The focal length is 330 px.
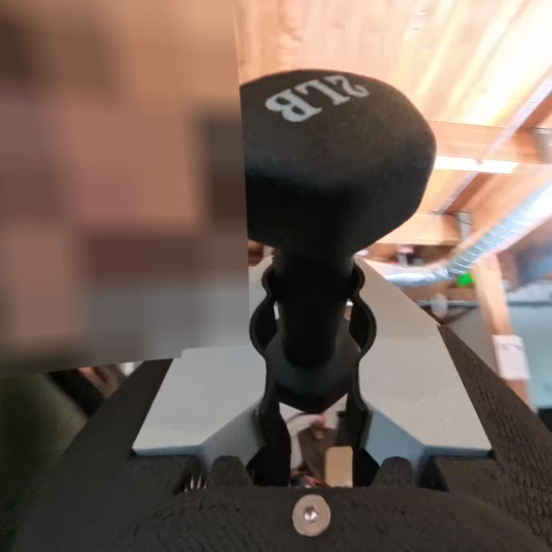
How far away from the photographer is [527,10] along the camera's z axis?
187.9 cm

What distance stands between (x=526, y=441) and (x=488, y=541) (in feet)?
0.081

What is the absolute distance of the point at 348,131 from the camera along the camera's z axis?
76 mm

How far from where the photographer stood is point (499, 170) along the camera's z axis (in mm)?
2560

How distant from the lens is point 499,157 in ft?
8.177

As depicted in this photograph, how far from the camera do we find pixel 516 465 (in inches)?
2.11

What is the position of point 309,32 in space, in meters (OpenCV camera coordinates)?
(0.235, -1.533, 2.119)

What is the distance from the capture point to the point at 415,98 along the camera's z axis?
8.106 ft

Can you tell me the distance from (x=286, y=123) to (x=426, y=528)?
8.2cm

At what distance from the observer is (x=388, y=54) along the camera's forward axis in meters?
2.192

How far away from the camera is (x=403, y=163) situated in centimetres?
7.6

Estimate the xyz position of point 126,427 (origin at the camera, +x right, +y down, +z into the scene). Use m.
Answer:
(-0.030, 0.031, 0.070)

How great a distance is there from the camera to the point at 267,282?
4.72 inches

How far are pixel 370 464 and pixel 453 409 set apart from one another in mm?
568

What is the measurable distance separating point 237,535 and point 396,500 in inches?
0.98

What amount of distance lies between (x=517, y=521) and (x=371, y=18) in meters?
2.607

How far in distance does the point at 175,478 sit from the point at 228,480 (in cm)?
1.0

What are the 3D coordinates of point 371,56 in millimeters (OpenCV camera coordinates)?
(668, -1486, 2220)
